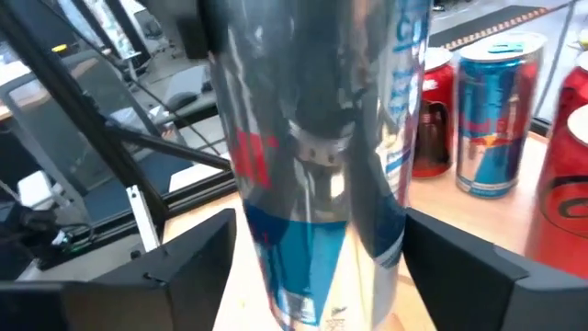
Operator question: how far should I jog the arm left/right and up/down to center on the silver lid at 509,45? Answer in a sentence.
Move 151 mm to the right and 63 mm up.

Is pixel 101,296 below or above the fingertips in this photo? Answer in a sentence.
In the photo, pixel 101,296 is below the fingertips.

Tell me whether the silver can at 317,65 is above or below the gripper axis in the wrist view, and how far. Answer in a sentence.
I'd say 54 mm up.

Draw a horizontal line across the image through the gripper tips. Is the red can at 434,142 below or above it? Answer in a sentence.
In the image, the red can at 434,142 is above the gripper tips.

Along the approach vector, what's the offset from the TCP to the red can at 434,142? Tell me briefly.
Around 185 mm to go.

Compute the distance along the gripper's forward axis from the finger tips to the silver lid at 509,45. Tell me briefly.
145 mm.

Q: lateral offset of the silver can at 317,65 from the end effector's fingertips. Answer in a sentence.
I'd say 6 mm to the left.

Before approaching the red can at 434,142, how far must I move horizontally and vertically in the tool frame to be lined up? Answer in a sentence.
The sideways and vertical offset from the gripper's axis to the red can at 434,142 is 126 mm to the right and 24 mm down.

